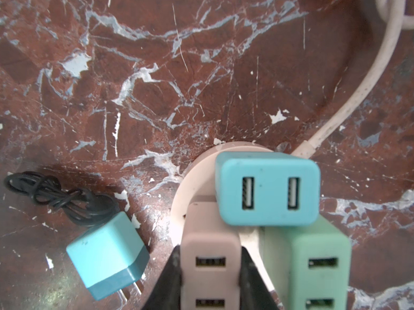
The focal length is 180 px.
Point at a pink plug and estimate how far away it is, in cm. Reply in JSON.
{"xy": [210, 256], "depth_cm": 8.1}
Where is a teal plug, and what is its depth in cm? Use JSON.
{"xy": [267, 187], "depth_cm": 8.3}
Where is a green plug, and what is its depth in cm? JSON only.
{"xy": [318, 261], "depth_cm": 8.1}
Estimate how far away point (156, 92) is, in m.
0.138
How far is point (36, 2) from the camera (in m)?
0.129
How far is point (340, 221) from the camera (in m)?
0.153
